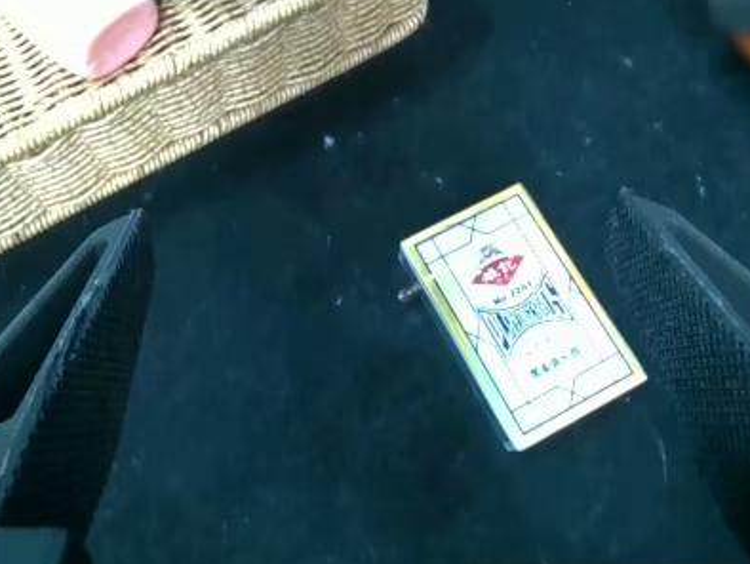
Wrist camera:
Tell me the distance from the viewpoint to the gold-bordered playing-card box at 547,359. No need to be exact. Looks like 25 centimeters.
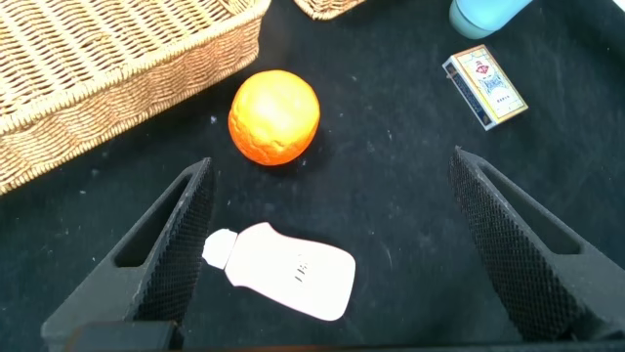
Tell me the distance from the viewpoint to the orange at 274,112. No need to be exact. Looks like 23 centimeters.
